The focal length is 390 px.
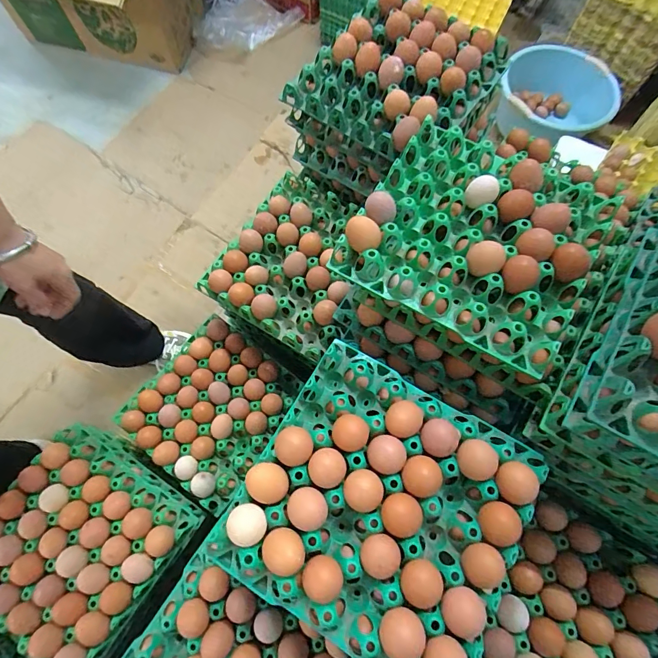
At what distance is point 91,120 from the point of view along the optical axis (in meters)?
1.272

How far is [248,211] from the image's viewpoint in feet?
3.501

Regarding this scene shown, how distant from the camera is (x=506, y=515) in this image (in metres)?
0.396

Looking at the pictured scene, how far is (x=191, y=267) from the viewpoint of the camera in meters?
1.023

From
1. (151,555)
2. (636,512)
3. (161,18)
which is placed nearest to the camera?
(636,512)

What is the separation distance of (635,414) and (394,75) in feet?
1.861

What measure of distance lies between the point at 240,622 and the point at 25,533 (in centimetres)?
36.1

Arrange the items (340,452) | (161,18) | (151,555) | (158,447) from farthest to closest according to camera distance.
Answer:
1. (161,18)
2. (158,447)
3. (151,555)
4. (340,452)

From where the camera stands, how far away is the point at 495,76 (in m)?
0.629

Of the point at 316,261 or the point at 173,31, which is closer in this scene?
the point at 316,261

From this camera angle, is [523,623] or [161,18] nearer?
[523,623]

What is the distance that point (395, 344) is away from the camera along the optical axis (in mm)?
535

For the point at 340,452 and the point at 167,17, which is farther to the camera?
the point at 167,17

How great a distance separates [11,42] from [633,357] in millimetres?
1967

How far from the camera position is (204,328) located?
805mm

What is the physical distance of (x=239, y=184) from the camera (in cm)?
114.6

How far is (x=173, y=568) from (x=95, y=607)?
0.114m

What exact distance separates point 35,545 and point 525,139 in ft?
3.527

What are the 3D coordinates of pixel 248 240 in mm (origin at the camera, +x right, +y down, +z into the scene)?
(-142, -156, 687)

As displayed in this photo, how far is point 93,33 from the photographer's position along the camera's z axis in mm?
1301

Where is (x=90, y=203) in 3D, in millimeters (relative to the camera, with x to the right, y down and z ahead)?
(-768, -404, 1249)

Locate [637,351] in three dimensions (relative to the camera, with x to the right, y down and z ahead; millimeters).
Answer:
(271, 20, 341)

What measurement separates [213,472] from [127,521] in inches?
5.79
